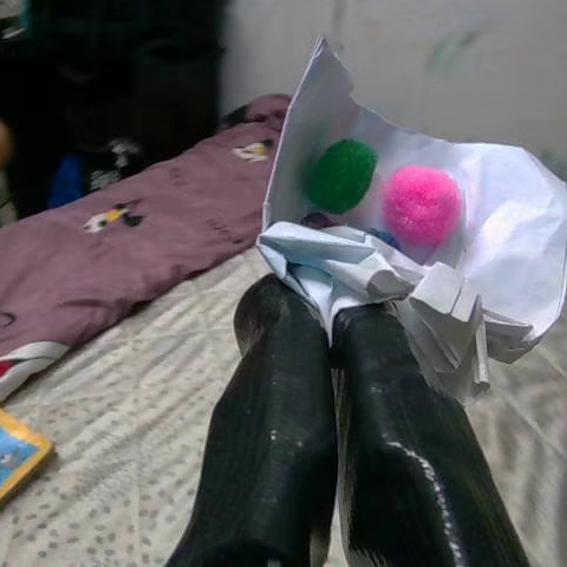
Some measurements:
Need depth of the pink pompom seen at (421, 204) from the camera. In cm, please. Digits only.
12.4
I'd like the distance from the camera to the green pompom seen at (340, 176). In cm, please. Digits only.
12.1
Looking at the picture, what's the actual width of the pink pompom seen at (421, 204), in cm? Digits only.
2.2
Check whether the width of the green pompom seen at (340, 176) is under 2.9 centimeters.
Yep
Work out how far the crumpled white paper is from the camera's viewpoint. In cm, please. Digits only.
13.0
